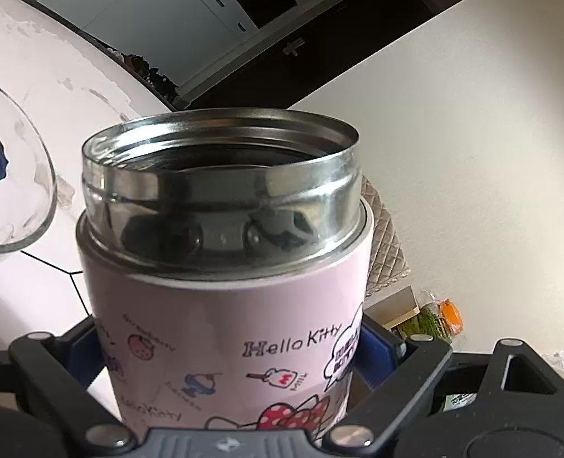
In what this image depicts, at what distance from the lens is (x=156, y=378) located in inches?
3.46

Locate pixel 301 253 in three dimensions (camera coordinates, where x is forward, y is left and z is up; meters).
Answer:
(0.080, -0.004, -0.005)

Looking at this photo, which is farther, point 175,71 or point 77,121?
point 175,71

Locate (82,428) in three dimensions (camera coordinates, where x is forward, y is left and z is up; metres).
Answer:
(0.056, 0.031, -0.033)

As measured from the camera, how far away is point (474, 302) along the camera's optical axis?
1272 mm

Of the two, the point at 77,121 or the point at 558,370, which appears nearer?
the point at 77,121

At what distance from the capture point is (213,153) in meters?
0.115

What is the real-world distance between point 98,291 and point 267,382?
0.140 ft

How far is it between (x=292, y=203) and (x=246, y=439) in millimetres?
42

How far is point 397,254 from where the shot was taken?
1.217 metres

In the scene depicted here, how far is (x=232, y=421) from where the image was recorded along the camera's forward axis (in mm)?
91

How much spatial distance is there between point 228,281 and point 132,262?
2.0 cm

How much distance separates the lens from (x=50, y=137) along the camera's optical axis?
0.976 ft

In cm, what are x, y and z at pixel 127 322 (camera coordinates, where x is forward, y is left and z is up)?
(8.3, 3.2, -2.0)

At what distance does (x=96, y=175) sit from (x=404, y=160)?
135.8 centimetres

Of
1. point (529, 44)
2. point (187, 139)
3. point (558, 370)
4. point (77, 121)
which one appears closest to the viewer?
point (187, 139)

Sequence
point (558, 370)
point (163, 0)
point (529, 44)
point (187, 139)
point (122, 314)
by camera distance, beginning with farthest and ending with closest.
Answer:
point (163, 0), point (529, 44), point (558, 370), point (187, 139), point (122, 314)

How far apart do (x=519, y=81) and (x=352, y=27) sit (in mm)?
1944

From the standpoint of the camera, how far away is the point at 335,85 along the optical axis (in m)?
1.397

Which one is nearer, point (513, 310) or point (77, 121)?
point (77, 121)

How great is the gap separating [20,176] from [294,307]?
0.140 m

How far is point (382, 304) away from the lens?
4.340ft

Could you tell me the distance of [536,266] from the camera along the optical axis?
1.218 meters
